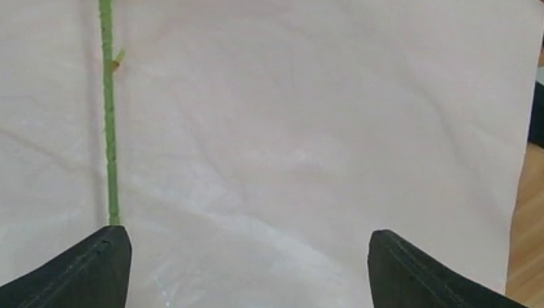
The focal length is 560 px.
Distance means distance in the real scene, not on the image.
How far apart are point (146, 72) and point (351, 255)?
0.154 metres

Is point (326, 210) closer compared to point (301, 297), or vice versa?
point (301, 297)

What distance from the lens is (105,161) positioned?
28.6 centimetres

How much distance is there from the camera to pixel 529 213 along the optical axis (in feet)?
1.171

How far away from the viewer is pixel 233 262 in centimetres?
28.2

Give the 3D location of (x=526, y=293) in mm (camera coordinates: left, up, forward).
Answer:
(-149, -82, 328)

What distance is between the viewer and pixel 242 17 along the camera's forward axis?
0.359 meters

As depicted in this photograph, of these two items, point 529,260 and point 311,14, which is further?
point 311,14

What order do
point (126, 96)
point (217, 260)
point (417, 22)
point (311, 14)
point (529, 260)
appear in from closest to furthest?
1. point (217, 260)
2. point (126, 96)
3. point (529, 260)
4. point (311, 14)
5. point (417, 22)

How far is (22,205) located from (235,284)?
111mm

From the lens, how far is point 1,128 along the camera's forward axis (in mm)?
277

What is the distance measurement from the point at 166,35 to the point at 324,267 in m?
0.164

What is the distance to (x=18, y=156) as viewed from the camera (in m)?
0.273

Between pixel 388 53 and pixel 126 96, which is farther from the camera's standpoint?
pixel 388 53

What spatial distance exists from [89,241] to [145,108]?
191mm

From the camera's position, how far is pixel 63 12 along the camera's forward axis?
320 millimetres

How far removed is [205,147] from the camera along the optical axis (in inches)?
12.09

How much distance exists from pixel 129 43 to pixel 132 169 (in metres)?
0.082

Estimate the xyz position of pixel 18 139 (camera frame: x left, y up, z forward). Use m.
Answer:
(0.129, 0.007, 0.277)

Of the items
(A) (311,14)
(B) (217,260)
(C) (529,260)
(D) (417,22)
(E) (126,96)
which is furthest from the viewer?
(D) (417,22)

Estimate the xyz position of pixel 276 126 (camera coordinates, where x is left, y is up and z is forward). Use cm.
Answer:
(-0.2, 1.6, 32.7)

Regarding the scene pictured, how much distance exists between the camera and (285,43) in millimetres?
359

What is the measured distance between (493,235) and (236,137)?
0.166m
